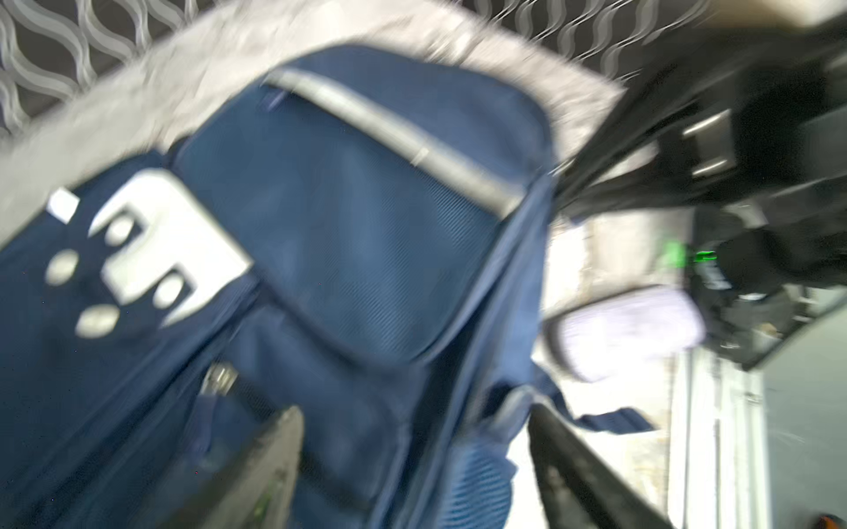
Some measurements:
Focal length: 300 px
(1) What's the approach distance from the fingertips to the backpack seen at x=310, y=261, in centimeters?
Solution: 9.2 centimeters
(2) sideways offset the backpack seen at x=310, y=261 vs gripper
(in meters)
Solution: Left: 0.064 meters
